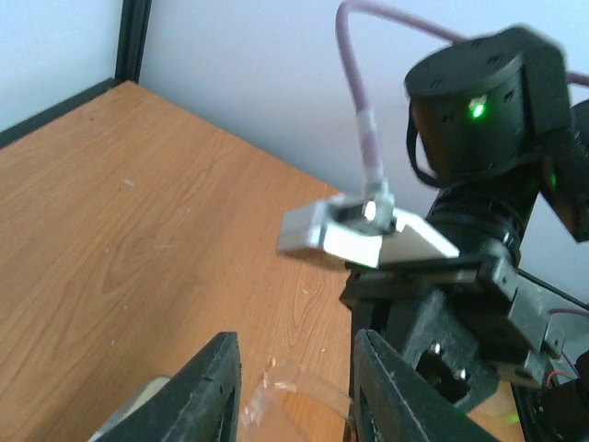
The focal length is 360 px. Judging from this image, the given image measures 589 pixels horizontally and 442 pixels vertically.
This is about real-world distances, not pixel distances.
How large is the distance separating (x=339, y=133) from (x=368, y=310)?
1.562 feet

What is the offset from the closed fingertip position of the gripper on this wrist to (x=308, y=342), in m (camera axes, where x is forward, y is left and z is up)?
(0.305, -0.018, -0.098)

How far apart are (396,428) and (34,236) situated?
39.3 cm

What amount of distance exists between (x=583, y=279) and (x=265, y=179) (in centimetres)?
64.0

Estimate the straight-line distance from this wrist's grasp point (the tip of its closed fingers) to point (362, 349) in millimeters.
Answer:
18

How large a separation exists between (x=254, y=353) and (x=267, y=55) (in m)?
0.449

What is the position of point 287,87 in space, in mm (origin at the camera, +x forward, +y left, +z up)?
(595, 6, 223)

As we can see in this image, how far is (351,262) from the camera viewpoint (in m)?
0.169

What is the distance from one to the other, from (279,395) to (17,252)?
0.280m

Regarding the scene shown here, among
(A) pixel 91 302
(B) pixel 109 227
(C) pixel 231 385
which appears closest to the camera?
(C) pixel 231 385

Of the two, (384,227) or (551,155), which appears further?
(551,155)

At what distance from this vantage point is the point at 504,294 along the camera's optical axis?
0.506ft

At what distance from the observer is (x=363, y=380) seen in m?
0.087

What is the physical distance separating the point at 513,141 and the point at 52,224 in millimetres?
405

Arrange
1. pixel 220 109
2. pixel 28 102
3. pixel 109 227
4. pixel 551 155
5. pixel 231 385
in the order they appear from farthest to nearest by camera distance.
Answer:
1. pixel 220 109
2. pixel 28 102
3. pixel 109 227
4. pixel 551 155
5. pixel 231 385

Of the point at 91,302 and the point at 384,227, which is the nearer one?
the point at 384,227

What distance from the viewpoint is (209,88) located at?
62.4cm

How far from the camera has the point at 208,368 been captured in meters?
0.072

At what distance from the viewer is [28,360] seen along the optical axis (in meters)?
0.280

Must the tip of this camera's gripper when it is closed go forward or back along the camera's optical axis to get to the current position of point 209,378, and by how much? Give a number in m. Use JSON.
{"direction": "back", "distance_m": 0.025}

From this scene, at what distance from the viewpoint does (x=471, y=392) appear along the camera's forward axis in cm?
17.3

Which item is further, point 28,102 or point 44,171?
point 28,102

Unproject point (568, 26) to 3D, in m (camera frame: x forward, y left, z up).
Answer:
(0.454, -0.352, 0.249)

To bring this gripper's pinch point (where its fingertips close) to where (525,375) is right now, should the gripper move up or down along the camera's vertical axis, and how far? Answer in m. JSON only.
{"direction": "down", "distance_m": 0.036}

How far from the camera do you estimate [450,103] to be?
17.3 cm

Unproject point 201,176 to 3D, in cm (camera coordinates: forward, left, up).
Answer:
(50.7, 12.7, 6.4)

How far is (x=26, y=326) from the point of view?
0.967ft
